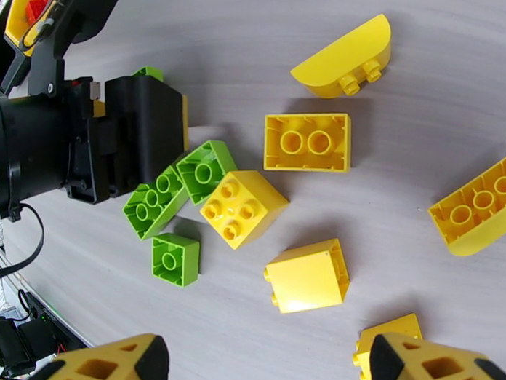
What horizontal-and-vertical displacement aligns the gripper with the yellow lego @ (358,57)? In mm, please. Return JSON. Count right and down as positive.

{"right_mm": 41, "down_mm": -86}

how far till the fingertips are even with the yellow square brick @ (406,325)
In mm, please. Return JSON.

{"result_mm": 54}

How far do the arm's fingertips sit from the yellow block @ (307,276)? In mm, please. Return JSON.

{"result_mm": 77}

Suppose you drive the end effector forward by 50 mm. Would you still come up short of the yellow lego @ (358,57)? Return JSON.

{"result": true}

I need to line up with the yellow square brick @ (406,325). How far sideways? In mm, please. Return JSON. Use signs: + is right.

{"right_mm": 79}

